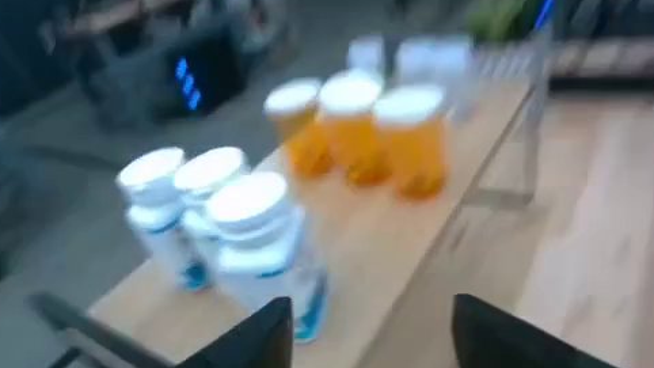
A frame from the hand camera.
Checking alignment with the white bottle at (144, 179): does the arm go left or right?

From what I can see, left.

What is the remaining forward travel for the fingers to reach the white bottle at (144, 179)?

About 5.8 inches, forward only.

